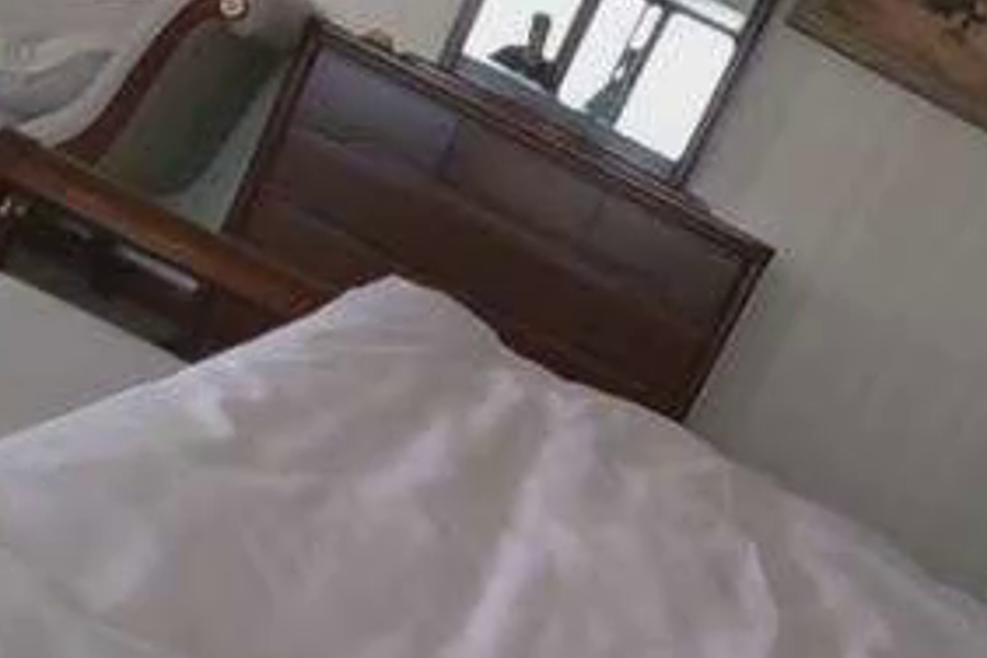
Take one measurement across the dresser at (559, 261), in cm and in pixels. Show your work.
Real size: about 110.7 cm
Endpoints: (271, 124), (723, 340)
Size in pixels = sqrt((723 - 271)^2 + (340 - 124)^2) = 501 px
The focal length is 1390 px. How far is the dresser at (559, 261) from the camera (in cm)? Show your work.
Distance from the camera = focal length * real size / size in pixels = 1390 * 110.7 / 501 = 307.1 cm
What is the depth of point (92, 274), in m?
3.321
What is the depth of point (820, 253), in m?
3.534
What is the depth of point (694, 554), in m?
1.105
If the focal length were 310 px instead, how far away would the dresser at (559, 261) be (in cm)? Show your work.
Distance from the camera = focal length * real size / size in pixels = 310 * 110.7 / 501 = 68.5 cm
